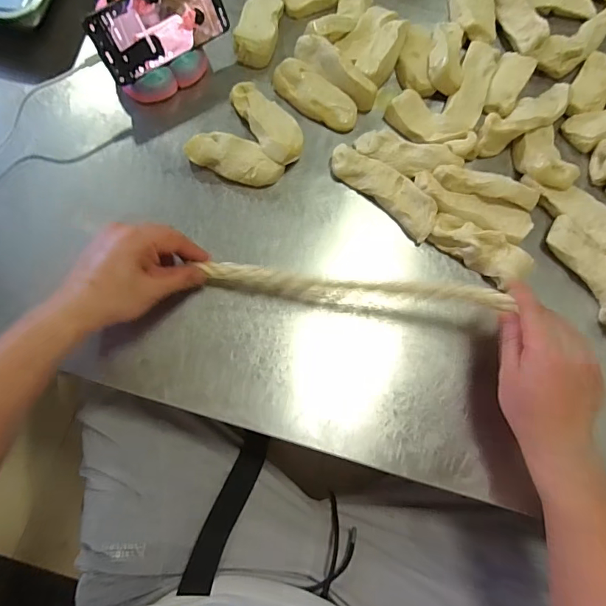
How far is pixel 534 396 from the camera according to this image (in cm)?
38.2

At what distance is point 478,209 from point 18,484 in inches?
51.03

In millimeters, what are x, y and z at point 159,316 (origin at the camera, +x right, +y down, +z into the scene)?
(-157, 15, 461)

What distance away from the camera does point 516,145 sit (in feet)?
1.805

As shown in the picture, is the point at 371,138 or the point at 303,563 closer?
the point at 303,563

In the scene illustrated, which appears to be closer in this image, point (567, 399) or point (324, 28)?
point (567, 399)

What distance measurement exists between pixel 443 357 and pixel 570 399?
0.412 feet

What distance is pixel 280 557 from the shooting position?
0.475 meters

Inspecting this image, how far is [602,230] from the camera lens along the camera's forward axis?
20.53 inches

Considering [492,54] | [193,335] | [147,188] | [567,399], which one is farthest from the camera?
[492,54]

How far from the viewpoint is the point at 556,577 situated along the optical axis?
0.376 m

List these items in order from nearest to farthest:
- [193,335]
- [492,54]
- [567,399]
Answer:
[567,399] → [193,335] → [492,54]

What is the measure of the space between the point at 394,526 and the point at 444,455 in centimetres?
13.0

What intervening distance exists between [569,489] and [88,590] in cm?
50.7

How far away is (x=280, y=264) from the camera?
0.493 metres

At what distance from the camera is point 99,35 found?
18.43 inches

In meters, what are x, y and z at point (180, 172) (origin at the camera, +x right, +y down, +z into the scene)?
(-0.150, -0.160, 0.512)

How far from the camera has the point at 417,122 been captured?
0.535m

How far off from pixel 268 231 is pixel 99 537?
15.73 inches

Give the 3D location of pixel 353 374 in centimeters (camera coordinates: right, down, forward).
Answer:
(5.4, 7.8, 46.8)

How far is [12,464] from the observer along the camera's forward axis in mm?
1105

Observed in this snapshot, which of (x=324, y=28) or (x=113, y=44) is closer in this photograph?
(x=113, y=44)

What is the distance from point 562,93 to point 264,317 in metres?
0.492
